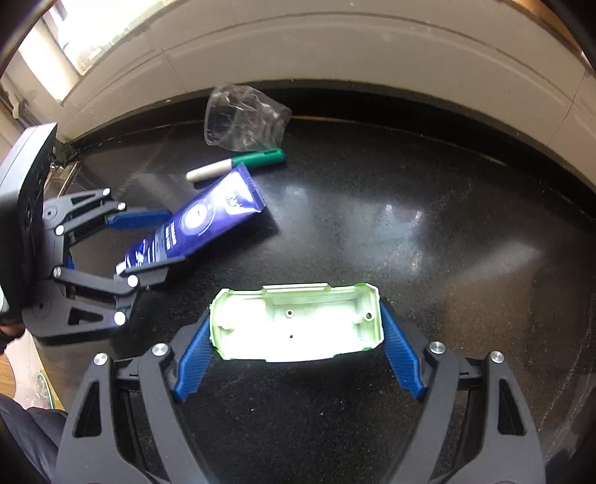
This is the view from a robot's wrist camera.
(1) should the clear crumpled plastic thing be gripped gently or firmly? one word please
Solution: gently
(2) What distance separates the green plastic shell at column 298, row 324 from the camera?
Solution: 0.109m
(3) What distance separates point column 171, row 234 from the green plastic shell at column 298, row 324?
Solution: 0.125m
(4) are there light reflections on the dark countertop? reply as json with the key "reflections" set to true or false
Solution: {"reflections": true}
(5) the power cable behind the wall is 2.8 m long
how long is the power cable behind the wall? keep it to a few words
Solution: 2.8 m long
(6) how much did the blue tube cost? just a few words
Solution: can't tell from the photo
